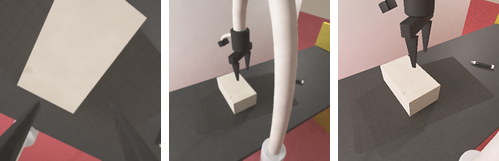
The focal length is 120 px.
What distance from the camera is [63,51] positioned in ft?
0.64

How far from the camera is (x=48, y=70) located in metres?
0.21

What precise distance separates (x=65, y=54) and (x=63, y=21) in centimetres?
4.9

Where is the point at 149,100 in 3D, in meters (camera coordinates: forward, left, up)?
(0.324, -0.185, -0.053)

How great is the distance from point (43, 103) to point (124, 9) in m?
0.29

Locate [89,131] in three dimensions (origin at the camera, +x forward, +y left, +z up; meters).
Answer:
(0.382, -0.027, -0.162)

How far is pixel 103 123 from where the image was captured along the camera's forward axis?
36.5 centimetres

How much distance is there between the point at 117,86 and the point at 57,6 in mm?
224

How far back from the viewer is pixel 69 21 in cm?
17.7

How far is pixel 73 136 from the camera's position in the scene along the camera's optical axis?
1.299 feet

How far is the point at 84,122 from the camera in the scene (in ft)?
1.20

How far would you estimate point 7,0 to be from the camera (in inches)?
9.34

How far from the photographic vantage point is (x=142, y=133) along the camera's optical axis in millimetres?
380

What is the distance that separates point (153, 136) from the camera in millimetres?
382

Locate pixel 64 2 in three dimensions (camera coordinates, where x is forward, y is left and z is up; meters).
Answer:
(0.167, 0.022, 0.109)
